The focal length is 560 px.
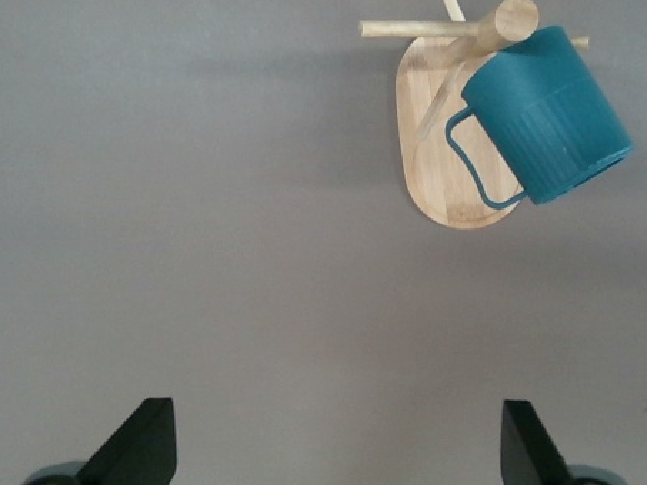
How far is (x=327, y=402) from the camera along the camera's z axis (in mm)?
687

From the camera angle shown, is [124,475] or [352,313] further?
[352,313]

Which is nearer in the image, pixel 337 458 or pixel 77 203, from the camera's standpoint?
pixel 77 203

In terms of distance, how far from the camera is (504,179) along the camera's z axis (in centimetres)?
58.7

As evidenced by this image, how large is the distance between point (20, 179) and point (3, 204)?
0.038 m

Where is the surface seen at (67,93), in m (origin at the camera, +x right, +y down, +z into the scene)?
(-0.278, -0.164, 0.623)

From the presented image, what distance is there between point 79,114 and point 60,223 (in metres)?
0.128

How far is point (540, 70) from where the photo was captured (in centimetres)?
33.2

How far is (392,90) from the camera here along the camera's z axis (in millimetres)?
586

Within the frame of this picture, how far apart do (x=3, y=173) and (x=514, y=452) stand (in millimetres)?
672

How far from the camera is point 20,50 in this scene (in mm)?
617

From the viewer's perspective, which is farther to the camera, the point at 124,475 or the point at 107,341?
the point at 107,341

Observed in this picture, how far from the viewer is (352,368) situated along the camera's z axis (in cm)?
67.2

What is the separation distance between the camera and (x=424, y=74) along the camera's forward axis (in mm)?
568

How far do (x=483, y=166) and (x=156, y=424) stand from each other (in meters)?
0.507

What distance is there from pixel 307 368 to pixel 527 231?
12.06 inches

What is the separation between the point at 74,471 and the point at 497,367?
59.6 cm

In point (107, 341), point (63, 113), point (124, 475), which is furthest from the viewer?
point (107, 341)

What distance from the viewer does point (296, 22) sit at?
579 millimetres

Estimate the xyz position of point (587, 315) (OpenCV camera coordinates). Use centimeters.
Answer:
(31.0, 8.6, 62.6)

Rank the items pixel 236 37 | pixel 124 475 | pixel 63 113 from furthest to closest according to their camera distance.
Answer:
pixel 63 113, pixel 236 37, pixel 124 475

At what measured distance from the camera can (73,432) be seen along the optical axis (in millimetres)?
732

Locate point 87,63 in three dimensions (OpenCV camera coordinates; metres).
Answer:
(-0.253, -0.194, 0.613)
